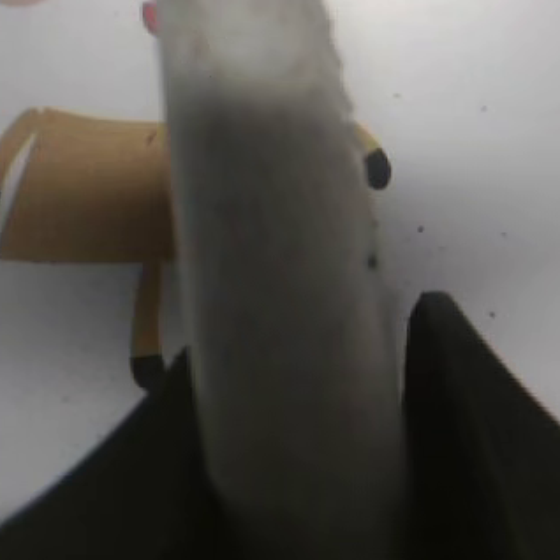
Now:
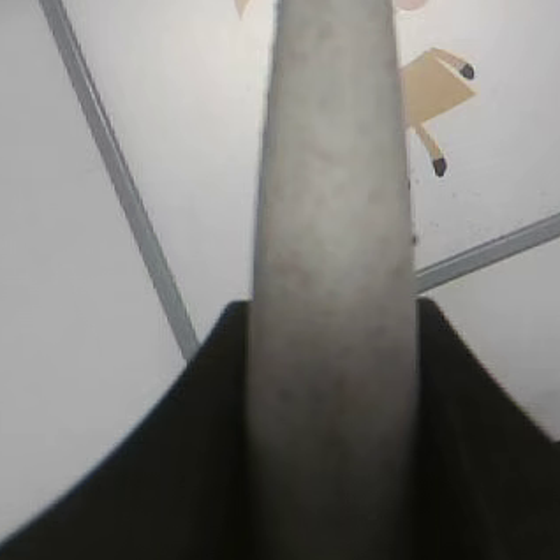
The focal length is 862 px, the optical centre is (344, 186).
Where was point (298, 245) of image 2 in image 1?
moved
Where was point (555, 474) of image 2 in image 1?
on the gripper
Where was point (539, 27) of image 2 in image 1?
out of view
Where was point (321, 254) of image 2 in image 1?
moved
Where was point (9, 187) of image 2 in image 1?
out of view
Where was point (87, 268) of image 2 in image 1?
out of view
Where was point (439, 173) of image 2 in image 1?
hidden
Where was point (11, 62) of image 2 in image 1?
out of view
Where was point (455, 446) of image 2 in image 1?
on the gripper
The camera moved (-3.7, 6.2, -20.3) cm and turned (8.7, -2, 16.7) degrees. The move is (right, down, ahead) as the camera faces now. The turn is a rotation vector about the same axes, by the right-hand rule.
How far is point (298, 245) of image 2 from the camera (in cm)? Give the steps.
Same point in image 1: it moved, so can't triangulate
Depth by eye ≈ 8.9 cm
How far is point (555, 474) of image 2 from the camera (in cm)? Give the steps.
Same point in image 1: it moves with the camera, so can't triangulate
Depth by eye ≈ 7.7 cm
